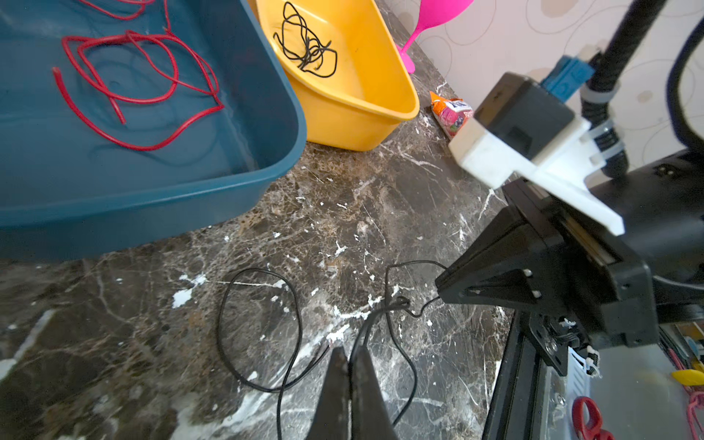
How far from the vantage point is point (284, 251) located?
0.181 meters

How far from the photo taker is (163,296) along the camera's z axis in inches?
5.27

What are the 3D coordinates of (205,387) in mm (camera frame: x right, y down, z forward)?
(-74, 81, 127)

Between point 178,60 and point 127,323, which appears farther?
point 178,60

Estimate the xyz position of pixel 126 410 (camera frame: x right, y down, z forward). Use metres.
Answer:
(-0.100, 0.080, 0.110)

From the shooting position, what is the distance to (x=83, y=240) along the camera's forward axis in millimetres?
98

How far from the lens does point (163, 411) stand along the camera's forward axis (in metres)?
0.116

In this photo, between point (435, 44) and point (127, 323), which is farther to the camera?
point (435, 44)

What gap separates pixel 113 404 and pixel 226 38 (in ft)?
0.730

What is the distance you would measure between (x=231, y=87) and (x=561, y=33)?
1.982 feet

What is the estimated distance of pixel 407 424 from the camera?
17.5 cm

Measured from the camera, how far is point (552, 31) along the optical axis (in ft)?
1.538

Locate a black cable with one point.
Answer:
(304, 50)

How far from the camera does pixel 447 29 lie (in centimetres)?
56.7

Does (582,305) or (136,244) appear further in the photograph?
(582,305)

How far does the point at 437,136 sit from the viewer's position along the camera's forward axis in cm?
40.3

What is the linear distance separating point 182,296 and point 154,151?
0.091 meters

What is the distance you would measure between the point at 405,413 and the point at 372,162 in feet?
0.715
